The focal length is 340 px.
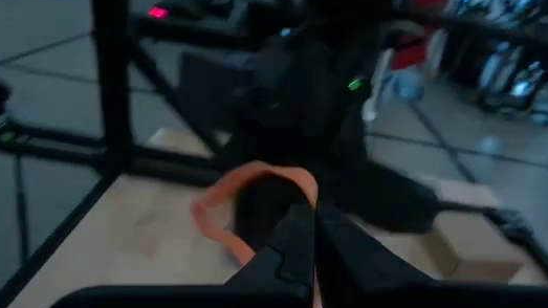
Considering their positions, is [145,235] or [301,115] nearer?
[301,115]

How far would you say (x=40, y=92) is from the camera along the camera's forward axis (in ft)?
7.851

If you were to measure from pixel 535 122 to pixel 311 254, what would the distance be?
4849mm

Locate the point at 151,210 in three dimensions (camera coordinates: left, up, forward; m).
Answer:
(0.189, -0.087, 0.523)

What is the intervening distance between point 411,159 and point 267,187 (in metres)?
2.575

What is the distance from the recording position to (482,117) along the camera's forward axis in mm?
3650

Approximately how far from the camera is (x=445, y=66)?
453.9cm

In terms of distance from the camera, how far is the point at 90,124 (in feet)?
7.019

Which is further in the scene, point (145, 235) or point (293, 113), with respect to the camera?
point (145, 235)

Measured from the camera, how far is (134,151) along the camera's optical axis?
59.2cm

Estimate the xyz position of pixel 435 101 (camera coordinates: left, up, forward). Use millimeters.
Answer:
(-1862, 611, 3882)

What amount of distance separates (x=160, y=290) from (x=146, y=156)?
617 millimetres

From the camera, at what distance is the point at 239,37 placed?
2.775 feet

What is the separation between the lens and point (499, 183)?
2.427m

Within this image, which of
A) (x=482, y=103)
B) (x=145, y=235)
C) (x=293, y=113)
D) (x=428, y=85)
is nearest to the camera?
(x=293, y=113)

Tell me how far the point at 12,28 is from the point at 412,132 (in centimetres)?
392.2

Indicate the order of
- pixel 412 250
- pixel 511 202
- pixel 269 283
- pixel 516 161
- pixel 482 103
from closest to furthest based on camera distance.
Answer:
1. pixel 269 283
2. pixel 412 250
3. pixel 511 202
4. pixel 516 161
5. pixel 482 103

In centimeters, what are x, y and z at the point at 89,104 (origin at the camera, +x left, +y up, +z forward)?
(128.9, 34.8, 236.7)

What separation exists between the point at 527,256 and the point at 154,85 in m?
0.684

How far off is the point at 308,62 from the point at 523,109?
4787mm

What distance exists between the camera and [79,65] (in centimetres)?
292.4

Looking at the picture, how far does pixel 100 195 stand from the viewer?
52.9 cm

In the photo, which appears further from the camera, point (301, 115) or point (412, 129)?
point (412, 129)
